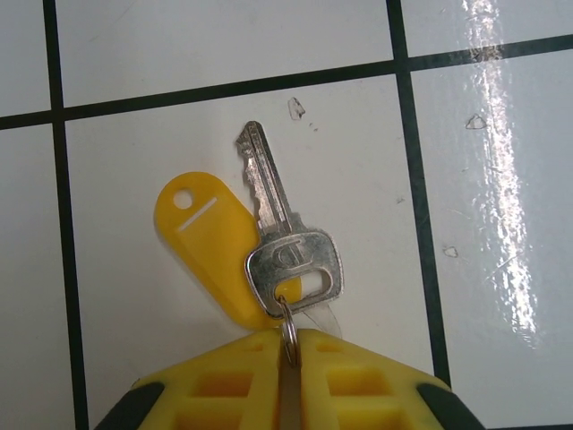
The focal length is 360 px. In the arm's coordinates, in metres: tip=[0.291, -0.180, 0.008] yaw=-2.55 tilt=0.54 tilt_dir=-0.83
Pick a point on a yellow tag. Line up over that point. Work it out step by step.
Yellow tag: pixel (211, 233)
Going straight down, the gripper lands at: (290, 344)
Offset right in the image ≈ -0.021 m
Offset up in the image ≈ 0.030 m
Image right, in the arm's axes = (cos(yaw), sin(yaw)) = (cos(-2.55), sin(-2.55)) = (-0.830, -0.558)
Image up, in the arm's axes = (-sin(yaw), cos(yaw)) = (0.558, -0.830)
Move = offset right × image right + offset up × image up = -0.021 × (-0.830, -0.558) + 0.030 × (0.558, -0.830) = (0.034, -0.013) m
Goal = tip + move = (0.291, -0.180) + (0.034, -0.013) = (0.325, -0.193) m
Distance to move = √(0.034² + (-0.013)²) = 0.036 m
Lined up before the move (within 0.02 m)? 0.036 ≥ 0.02, so no
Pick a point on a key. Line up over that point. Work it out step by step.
Key: pixel (291, 251)
Going straight down, the gripper lands at: (290, 344)
Offset right in the image ≈ 0.001 m
Offset up in the image ≈ 0.025 m
Image right, in the arm's axes = (cos(yaw), sin(yaw)) = (cos(-2.55), sin(-2.55)) = (-0.830, -0.558)
Image up, in the arm's axes = (-sin(yaw), cos(yaw)) = (0.558, -0.830)
Move = offset right × image right + offset up × image up = 0.001 × (-0.830, -0.558) + 0.025 × (0.558, -0.830) = (0.013, -0.021) m
Goal = tip + move = (0.291, -0.180) + (0.013, -0.021) = (0.304, -0.201) m
Distance to move = √(0.013² + (-0.021)²) = 0.025 m
Lined up before the move (within 0.02 m)? 0.025 ≥ 0.02, so no
